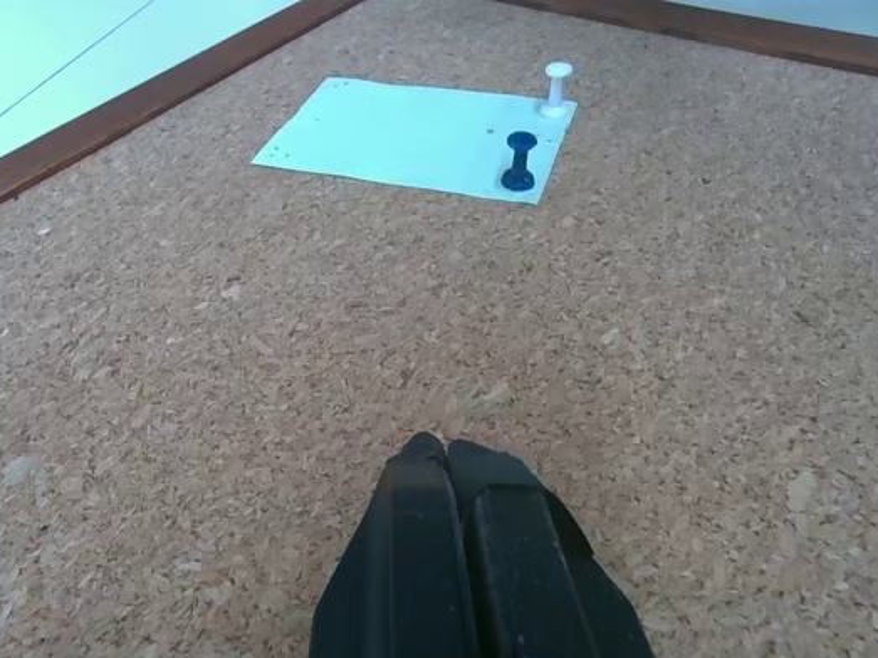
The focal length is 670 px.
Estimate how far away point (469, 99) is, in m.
0.186
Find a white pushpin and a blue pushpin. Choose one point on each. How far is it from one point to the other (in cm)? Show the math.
White pushpin: at (558, 81), depth: about 17.1 cm
Blue pushpin: at (522, 163), depth: about 15.4 cm
Offset across the image: about 3.1 cm
Depth offset = 17.1 - 15.4 = 1.7 cm
Total distance = sqrt(offset across the image^2 + depth offset^2) = sqrt(3.1^2 + 1.7^2) = 3.5 cm
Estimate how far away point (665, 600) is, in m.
0.093
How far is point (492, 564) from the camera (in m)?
0.068
